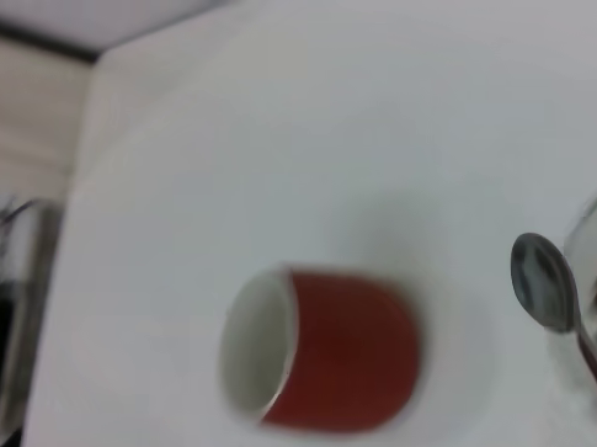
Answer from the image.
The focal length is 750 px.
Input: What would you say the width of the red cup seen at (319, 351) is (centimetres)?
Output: 11.2 cm.
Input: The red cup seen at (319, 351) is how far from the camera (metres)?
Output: 0.378 m.
